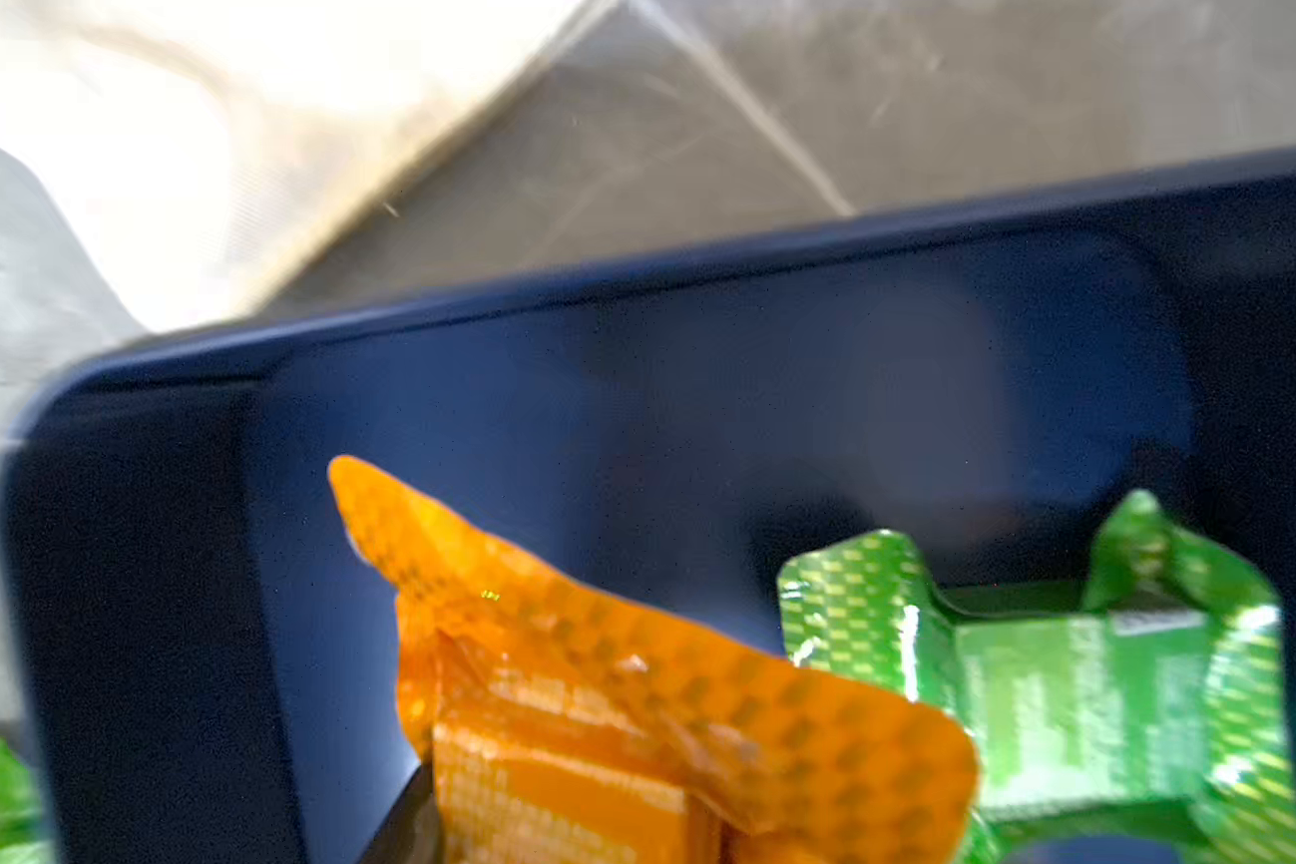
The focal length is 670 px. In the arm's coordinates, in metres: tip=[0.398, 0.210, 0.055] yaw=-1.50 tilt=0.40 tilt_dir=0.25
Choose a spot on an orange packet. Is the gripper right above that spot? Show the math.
Orange packet: at (658, 769)
Spot straight below the gripper: (565, 800)
Offset right in the image ~ 0.012 m
Offset up in the image ~ 0.022 m
Image right, in the arm's axes = (cos(yaw), sin(yaw)) = (cos(-1.50), sin(-1.50)) = (0.071, -0.997)
Image up, in the arm's axes = (-sin(yaw), cos(yaw)) = (0.997, 0.071)
Move = offset right * image right + offset up * image up = 0.012 * (0.071, -0.997) + 0.022 * (0.997, 0.071) = (0.023, -0.010) m
Goal = tip + move = (0.398, 0.210) + (0.023, -0.010) = (0.421, 0.200) m
Length of the move = sqrt(0.023**2 + (-0.010)**2) = 0.025 m
Lined up (within 0.02 m)? 0.025 >= 0.02, so no
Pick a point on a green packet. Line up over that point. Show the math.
Green packet: at (1110, 685)
Spot straight below the gripper: (565, 800)
Offset right in the image ~ 0.092 m
Offset up in the image ~ 0.007 m
Image right, in the arm's axes = (cos(yaw), sin(yaw)) = (cos(-1.50), sin(-1.50)) = (0.071, -0.997)
Image up, in the arm's axes = (-sin(yaw), cos(yaw)) = (0.997, 0.071)
Move = offset right * image right + offset up * image up = 0.092 * (0.071, -0.997) + 0.007 * (0.997, 0.071) = (0.014, -0.091) m
Goal = tip + move = (0.398, 0.210) + (0.014, -0.091) = (0.412, 0.119) m
Length of the move = sqrt(0.014**2 + (-0.091)**2) = 0.092 m
Lined up before moving (within 0.02 m)? 0.092 >= 0.02, so no
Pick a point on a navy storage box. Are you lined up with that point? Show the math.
Navy storage box: at (1230, 332)
Spot straight below the gripper: (565, 800)
Offset right in the image ~ 0.113 m
Offset up in the image ~ 0.063 m
Image right, in the arm's axes = (cos(yaw), sin(yaw)) = (cos(-1.50), sin(-1.50)) = (0.071, -0.997)
Image up, in the arm's axes = (-sin(yaw), cos(yaw)) = (0.997, 0.071)
Move = offset right * image right + offset up * image up = 0.113 * (0.071, -0.997) + 0.063 * (0.997, 0.071) = (0.071, -0.108) m
Goal = tip + move = (0.398, 0.210) + (0.071, -0.108) = (0.469, 0.102) m
Length of the move = sqrt(0.071**2 + (-0.108)**2) = 0.129 m
Lined up (within 0.02 m)? 0.129 >= 0.02, so no
